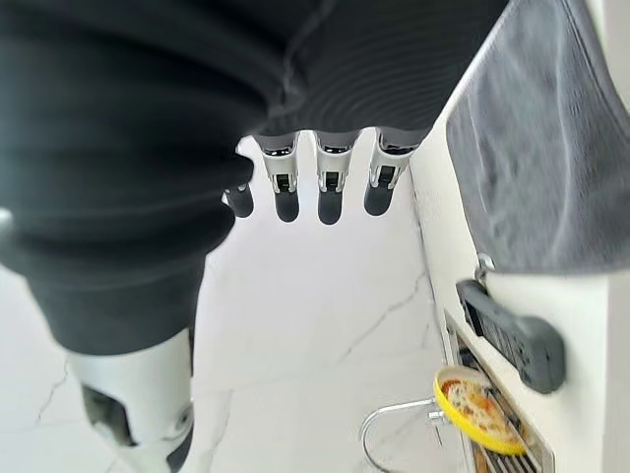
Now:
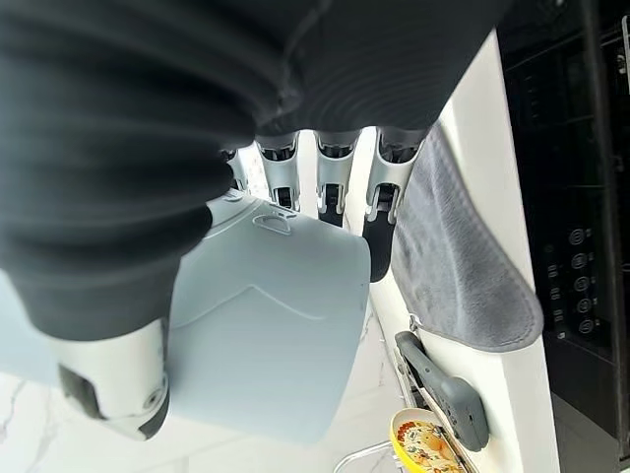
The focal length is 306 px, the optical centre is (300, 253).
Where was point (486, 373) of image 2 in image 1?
[578, 307]
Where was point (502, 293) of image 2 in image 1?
[628, 196]
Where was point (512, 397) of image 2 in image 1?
[610, 329]
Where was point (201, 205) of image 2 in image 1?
on the gripper
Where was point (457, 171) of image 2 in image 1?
[595, 42]
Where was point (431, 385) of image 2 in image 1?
[500, 326]
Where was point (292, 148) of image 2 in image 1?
on the gripper
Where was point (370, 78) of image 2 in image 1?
on the gripper
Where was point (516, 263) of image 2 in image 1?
out of view
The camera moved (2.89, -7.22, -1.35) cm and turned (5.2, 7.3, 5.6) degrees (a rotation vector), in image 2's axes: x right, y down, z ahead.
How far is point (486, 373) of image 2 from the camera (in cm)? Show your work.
Same point in image 1: (578, 307)
Lens distortion: small
Without the rotation = (578, 307) rotated by (-5.2, -7.3, -5.6) degrees = (522, 306)
Disparity in y = 306 - 373 = -67 px
Pixels from centre = 306 - 253 = 53 px
Depth = (focal length * move down - pixels from centre * move ahead) / disparity = (306 * (-7.22) - 53 * (-1.35)) / (-67) = (-2209.32 - (-71.55)) / (-67) = -2137.77 / (-67) = 31.9 cm
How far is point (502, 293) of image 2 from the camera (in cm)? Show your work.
Same point in image 1: (628, 196)
Lens distortion: too large to triangulate
Depth ≈ 24.4 cm
